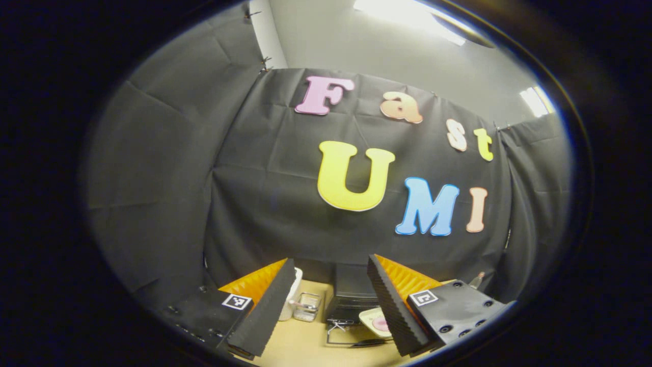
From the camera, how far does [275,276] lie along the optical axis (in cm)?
10.7

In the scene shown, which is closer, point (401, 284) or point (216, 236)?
point (401, 284)

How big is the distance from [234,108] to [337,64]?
197.3 centimetres

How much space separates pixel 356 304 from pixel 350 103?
3.282ft

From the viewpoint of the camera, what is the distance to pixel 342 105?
2.499ft

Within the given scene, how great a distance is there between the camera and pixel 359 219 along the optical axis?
67.2 cm

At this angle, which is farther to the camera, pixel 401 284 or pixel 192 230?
pixel 192 230

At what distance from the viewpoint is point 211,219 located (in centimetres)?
62.1

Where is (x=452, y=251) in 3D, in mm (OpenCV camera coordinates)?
(703, 413, 643)

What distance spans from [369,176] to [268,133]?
53.7cm

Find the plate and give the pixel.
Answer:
[374,321]

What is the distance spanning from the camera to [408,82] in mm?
1579

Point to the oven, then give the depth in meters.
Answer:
(351,295), 0.347 meters

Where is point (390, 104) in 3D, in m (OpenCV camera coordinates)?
(0.348, -0.513, 0.745)

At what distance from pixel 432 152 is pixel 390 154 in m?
0.251

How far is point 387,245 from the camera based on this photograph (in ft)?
2.178

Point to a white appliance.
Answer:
(290,295)

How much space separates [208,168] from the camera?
0.580 metres

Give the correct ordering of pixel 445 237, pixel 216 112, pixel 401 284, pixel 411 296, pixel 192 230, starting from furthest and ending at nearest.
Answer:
1. pixel 445 237
2. pixel 216 112
3. pixel 192 230
4. pixel 401 284
5. pixel 411 296

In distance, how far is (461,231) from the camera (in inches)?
25.46

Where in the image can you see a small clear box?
[308,306]
